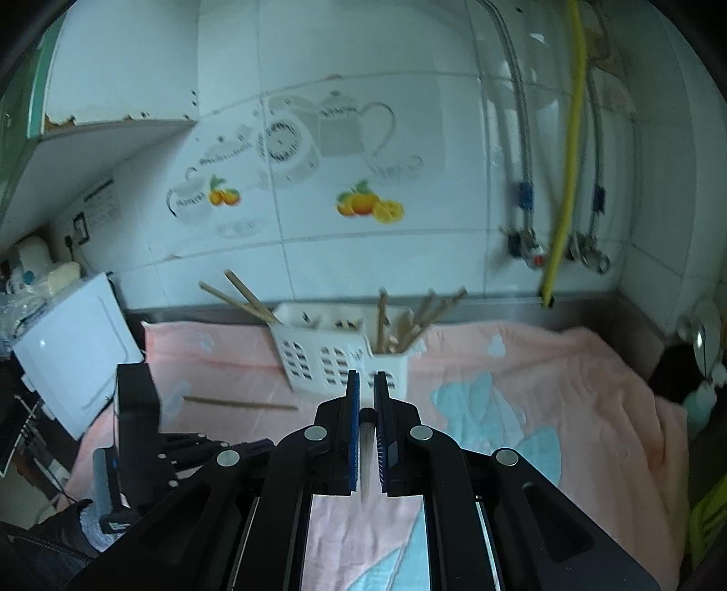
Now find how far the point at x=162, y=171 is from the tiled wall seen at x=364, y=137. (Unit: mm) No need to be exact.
381 mm.
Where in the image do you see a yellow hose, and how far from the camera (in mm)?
x=568, y=150, 261 mm
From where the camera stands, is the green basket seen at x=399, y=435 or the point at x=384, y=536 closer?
Not in frame.
